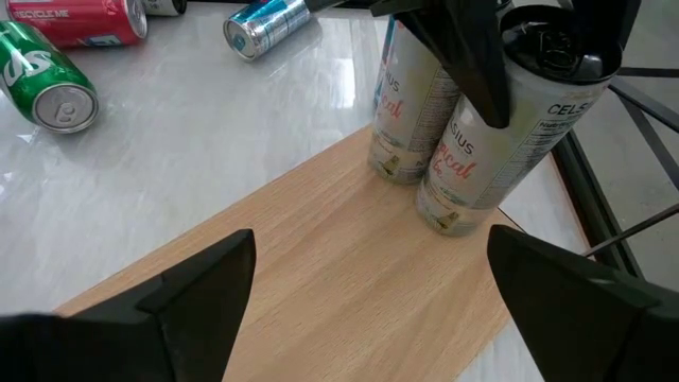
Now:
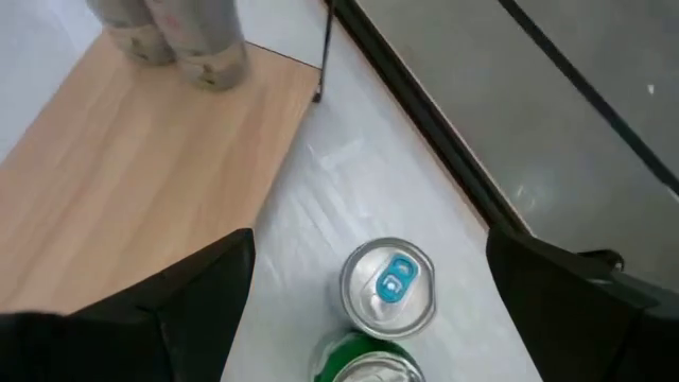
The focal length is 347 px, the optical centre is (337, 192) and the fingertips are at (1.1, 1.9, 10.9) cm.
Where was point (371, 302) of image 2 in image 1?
out of view
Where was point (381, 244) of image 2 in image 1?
out of view
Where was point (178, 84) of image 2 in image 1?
[405, 208]
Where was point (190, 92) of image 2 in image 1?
[414, 221]
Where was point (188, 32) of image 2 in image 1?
[470, 185]
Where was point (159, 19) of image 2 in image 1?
[448, 161]
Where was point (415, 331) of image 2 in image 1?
out of view
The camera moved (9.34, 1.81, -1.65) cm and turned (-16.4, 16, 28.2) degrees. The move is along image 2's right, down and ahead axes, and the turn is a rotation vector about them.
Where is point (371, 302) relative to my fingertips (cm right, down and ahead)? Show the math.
Same point in image 1: out of view, so can't triangulate
Depth by eye ≈ 17.6 cm
Right of the camera = (x − centre x) × depth / focal length = (371 − 337) × 17.6 / 347 = 1.7 cm
Down from the camera = (y − centre y) × depth / focal length = (302 − 192) × 17.6 / 347 = 5.6 cm
From the fingertips = (right, down, depth) − fingertips = (1.7, 5.6, 17.6) − (1.1, 1.9, 10.9) = (0.6, 3.7, 6.7) cm
Between the fingers? no
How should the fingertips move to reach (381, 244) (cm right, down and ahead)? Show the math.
Same point in image 1: out of view, so can't triangulate
Depth by eye ≈ 18.6 cm
Right of the camera = (x − centre x) × depth / focal length = (381 − 337) × 18.6 / 347 = 2.4 cm
Down from the camera = (y − centre y) × depth / focal length = (244 − 192) × 18.6 / 347 = 2.8 cm
From the fingertips = (right, down, depth) − fingertips = (2.4, 2.8, 18.6) − (1.1, 1.9, 10.9) = (1.3, 0.9, 7.7) cm
Between the fingers? no
